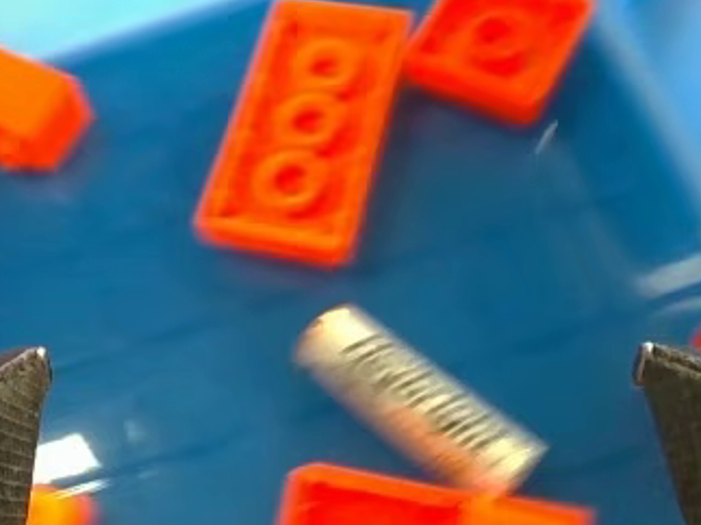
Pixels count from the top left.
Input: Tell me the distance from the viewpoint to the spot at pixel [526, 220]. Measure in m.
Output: Around 0.185 m.
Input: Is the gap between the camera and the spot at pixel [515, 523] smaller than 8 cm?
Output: Nope
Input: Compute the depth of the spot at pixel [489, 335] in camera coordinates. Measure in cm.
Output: About 17.3 cm.
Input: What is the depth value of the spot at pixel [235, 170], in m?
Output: Approximately 0.185 m.
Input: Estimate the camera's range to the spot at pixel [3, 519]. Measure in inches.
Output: Estimated at 3.1 in.
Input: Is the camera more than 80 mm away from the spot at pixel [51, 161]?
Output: Yep
